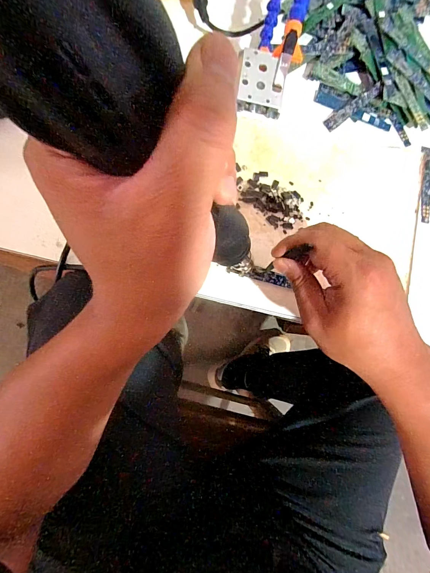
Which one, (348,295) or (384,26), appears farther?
(384,26)

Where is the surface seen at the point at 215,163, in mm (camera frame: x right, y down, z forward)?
(0, -39, 96)

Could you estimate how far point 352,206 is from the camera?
1.131 feet

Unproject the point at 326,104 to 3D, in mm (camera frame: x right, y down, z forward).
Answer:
(138, -226, 370)

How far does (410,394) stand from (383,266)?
0.099 metres

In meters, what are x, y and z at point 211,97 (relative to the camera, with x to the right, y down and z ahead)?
(-0.001, -0.056, 0.088)

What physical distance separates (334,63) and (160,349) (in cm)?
49.2

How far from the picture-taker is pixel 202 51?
0.092m

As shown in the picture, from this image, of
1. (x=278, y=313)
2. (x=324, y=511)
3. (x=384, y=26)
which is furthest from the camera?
(x=324, y=511)

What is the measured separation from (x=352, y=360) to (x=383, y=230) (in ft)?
0.624

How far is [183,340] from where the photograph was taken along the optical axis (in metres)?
0.764

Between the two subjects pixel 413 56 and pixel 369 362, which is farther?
pixel 413 56

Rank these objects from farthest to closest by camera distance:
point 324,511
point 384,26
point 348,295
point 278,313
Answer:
point 324,511 → point 384,26 → point 278,313 → point 348,295

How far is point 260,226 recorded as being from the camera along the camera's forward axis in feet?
1.080

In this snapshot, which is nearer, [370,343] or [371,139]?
[370,343]

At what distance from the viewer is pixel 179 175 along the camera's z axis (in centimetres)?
9.4

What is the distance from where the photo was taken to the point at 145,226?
10.4cm

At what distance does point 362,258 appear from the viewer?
21.3 cm

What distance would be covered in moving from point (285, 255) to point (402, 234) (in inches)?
7.49

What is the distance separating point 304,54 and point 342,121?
95mm

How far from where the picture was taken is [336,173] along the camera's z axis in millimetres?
350

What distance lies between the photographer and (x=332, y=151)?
0.354 m

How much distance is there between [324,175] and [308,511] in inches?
18.75
